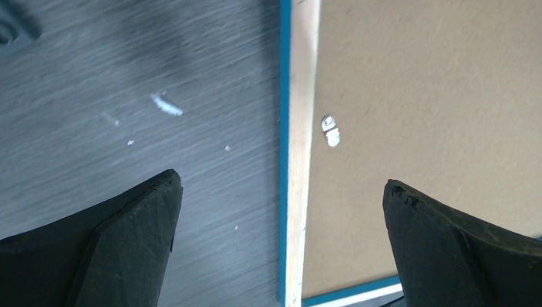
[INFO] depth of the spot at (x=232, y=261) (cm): 27.8
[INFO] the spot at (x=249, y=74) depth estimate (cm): 18.8
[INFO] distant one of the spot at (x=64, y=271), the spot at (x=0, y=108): spot at (x=0, y=108)
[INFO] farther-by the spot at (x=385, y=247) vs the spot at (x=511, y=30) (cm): 10.9
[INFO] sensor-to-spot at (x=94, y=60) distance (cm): 16.6
